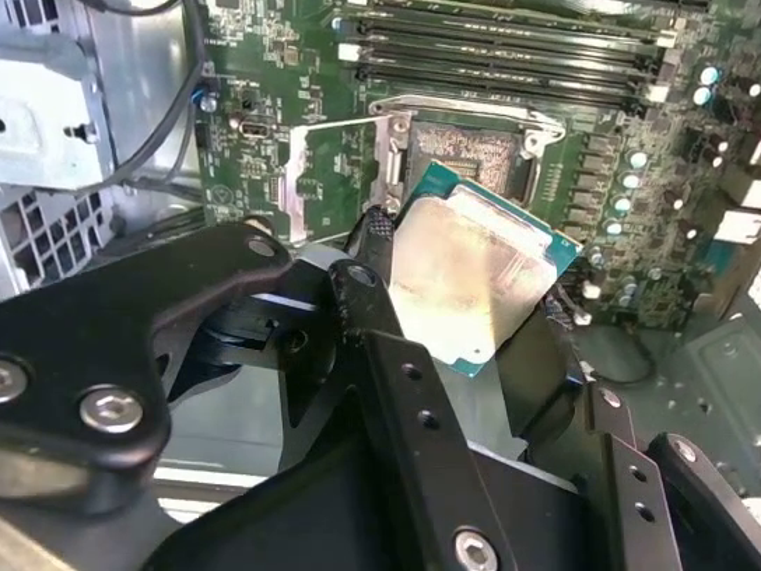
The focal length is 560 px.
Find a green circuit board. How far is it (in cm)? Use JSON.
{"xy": [305, 53], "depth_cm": 27.1}
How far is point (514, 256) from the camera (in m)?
0.138
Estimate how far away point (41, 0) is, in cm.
25.5
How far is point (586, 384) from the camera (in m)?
0.121
